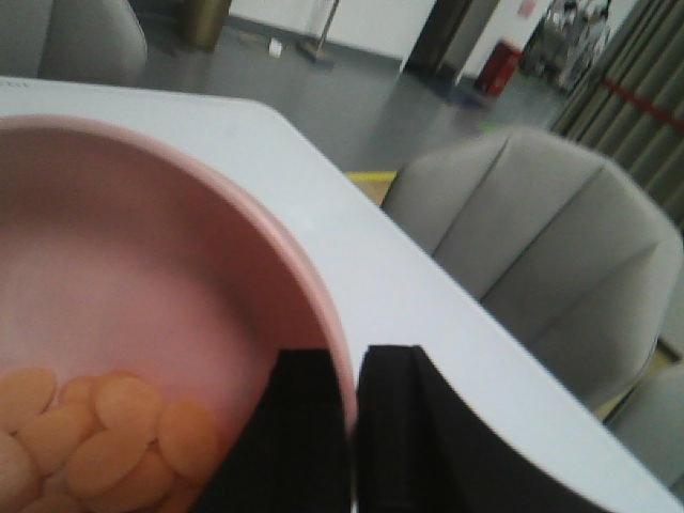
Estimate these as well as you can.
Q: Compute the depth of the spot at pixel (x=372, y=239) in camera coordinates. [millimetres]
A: about 690 millimetres
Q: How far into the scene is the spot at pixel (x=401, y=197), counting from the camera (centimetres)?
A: about 91.7 centimetres
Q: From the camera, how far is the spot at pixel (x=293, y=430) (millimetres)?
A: about 84 millimetres
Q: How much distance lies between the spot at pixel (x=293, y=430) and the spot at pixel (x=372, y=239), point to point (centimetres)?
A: about 60.9 centimetres
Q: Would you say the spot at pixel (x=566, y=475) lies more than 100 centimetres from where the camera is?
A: nope
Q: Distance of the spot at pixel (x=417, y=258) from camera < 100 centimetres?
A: yep
